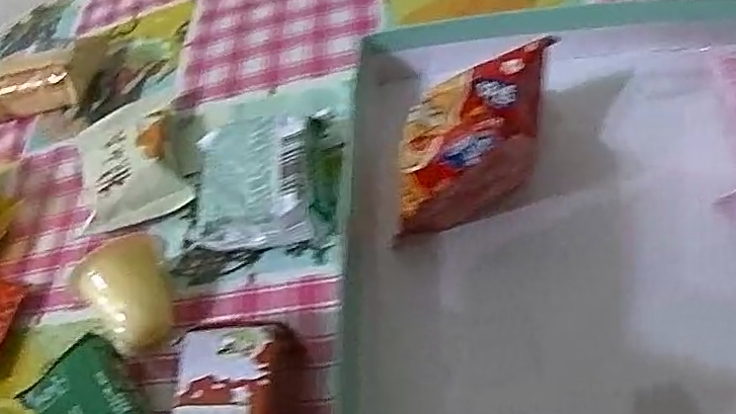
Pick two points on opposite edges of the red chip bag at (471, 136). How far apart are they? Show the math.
Physical size ~ 4.9 cm
Endpoints: (405, 125), (536, 147)
Size in the image = sqrt((536 - 405)**2 + (147 - 125)**2) = 133 px
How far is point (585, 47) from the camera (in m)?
0.286
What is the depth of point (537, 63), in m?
0.225
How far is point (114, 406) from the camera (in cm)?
21.1
